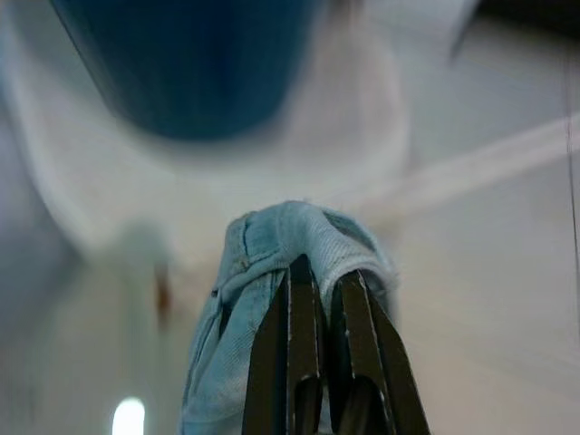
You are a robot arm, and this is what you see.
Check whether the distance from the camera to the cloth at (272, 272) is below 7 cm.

No

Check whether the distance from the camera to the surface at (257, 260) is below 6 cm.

No

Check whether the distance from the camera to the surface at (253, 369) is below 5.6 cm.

No

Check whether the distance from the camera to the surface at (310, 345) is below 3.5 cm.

No

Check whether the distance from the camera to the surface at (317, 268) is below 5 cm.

No

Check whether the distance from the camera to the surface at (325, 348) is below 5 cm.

No

